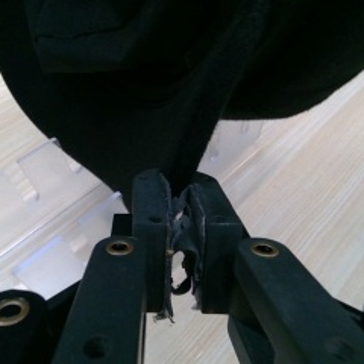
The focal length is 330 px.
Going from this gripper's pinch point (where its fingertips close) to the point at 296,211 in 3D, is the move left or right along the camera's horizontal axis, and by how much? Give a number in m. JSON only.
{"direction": "right", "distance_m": 0.088}

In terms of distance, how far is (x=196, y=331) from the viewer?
0.656 ft

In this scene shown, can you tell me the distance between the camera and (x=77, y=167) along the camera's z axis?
23.2cm

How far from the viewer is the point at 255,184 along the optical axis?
27.4cm

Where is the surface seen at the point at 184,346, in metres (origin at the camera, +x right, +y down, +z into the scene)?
(0.001, 0.097, 0.195)

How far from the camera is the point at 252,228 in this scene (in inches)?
9.72

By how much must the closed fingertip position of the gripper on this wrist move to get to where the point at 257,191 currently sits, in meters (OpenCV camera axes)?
(0.062, 0.000, 0.155)

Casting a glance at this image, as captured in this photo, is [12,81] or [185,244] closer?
[185,244]

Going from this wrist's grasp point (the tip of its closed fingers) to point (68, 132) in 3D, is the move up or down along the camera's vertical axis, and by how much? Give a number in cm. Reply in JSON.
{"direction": "up", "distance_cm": 3.7}

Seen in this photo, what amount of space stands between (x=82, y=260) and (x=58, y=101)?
0.09 m

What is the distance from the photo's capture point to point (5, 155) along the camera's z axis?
0.29 meters

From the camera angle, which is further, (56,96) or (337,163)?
(337,163)

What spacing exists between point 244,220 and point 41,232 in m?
0.15

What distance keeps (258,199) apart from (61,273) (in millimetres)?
157

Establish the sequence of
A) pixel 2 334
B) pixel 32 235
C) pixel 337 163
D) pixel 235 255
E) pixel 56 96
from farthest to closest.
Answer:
pixel 337 163 > pixel 32 235 > pixel 56 96 > pixel 235 255 > pixel 2 334

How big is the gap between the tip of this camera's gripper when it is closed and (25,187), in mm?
137

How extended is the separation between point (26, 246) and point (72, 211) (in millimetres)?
41

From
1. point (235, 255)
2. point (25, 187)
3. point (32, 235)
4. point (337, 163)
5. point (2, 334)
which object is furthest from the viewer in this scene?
point (337, 163)

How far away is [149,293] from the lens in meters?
0.08

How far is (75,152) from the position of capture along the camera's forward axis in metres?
0.20

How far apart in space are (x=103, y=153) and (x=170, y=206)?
0.10 m

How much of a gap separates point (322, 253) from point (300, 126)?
13.2cm

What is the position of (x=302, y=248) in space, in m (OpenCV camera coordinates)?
(0.083, 0.046, 0.238)

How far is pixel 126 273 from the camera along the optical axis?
0.06 m

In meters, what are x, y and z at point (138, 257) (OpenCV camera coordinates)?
(-0.009, 0.016, 0.069)

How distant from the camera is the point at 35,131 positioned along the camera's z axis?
1.008ft

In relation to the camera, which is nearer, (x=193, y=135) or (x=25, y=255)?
(x=193, y=135)
